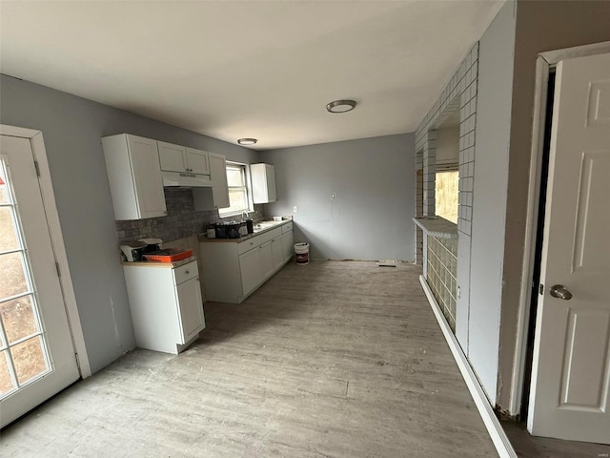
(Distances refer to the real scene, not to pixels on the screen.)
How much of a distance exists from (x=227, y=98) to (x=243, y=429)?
8.60ft

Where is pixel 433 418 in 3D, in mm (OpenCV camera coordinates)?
(812, 1198, 1585)

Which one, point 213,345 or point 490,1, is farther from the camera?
point 213,345

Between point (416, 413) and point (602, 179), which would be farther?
point (416, 413)

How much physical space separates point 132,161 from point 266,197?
2.66 metres

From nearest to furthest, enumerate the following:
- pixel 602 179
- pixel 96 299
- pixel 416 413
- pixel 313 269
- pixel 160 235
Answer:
pixel 602 179
pixel 416 413
pixel 96 299
pixel 160 235
pixel 313 269

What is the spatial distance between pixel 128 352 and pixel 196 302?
30.8 inches

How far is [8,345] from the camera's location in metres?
1.71

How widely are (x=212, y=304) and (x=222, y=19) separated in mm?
3156

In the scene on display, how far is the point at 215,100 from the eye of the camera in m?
2.36

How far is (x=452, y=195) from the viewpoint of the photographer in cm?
503

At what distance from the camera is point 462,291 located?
201 cm

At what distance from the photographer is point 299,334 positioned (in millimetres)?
2617

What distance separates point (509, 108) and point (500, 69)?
252 mm

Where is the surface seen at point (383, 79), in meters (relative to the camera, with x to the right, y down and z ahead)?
(0.67, -1.27, 2.13)

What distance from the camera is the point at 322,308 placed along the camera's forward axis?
315 cm

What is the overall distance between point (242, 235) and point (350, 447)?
105 inches

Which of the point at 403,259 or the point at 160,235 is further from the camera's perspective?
the point at 403,259

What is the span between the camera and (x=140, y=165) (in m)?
2.32

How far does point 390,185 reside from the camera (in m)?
4.60

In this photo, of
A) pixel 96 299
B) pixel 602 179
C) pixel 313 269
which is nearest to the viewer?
pixel 602 179

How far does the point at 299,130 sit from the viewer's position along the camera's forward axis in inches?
144

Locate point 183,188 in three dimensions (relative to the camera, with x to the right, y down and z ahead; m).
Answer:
(-1.58, -0.53, 3.24)
